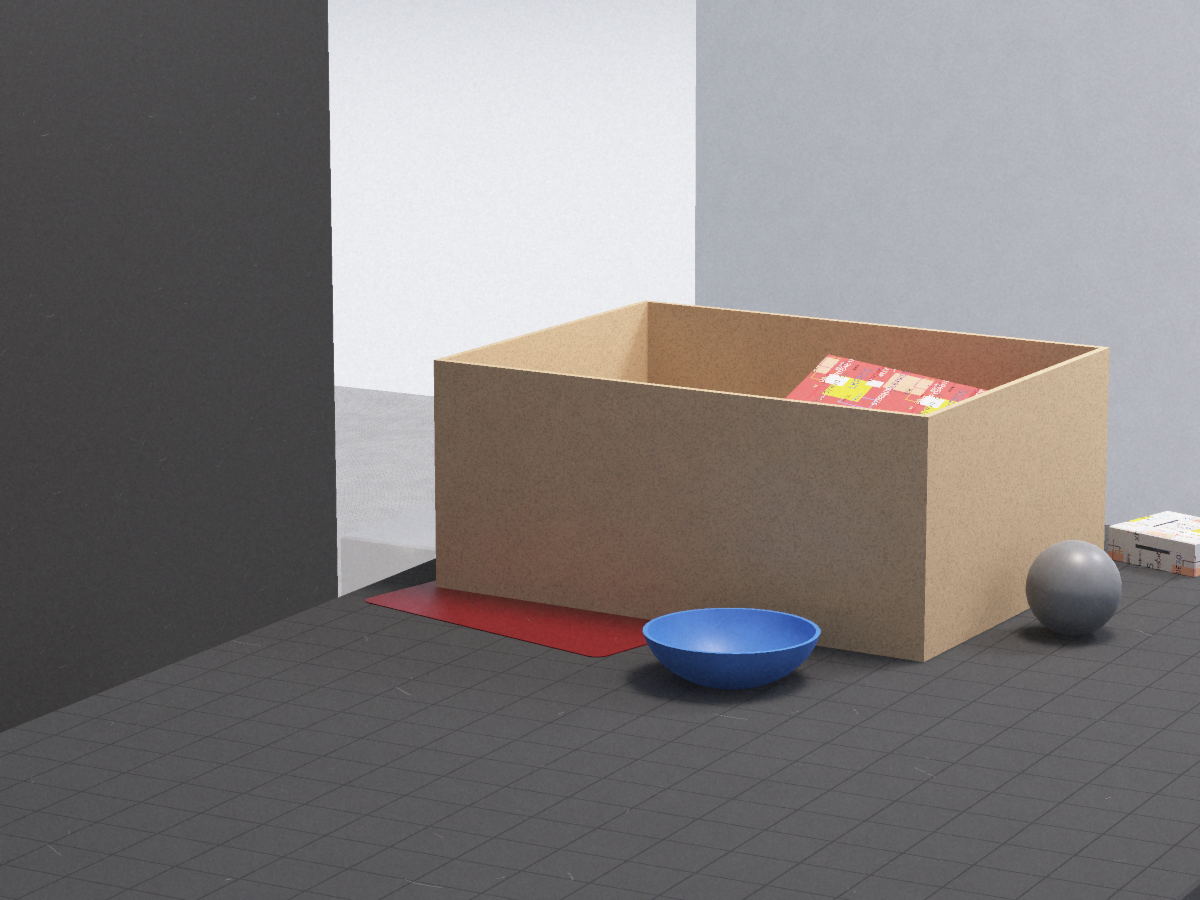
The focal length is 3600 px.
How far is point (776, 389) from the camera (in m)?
2.81
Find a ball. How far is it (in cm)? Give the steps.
Pixel: (1073, 587)
Edges: (1074, 540), (1074, 635)
Apparent size = 635 - 540 = 95 px
Real size ≈ 6.6 cm
Distance from the camera = focal length × real size / apparent size = 3600 × 6.6 / 95 = 250.1 cm
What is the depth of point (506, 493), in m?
2.60
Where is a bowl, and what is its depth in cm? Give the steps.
Pixel: (731, 645)
Edges: (650, 648), (813, 648)
Apparent size = 813 - 650 = 163 px
Real size ≈ 10.7 cm
Distance from the camera = focal length × real size / apparent size = 3600 × 10.7 / 163 = 236.3 cm
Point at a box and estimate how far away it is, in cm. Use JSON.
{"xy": [1158, 543], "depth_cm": 269.8}
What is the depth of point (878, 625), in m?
2.46
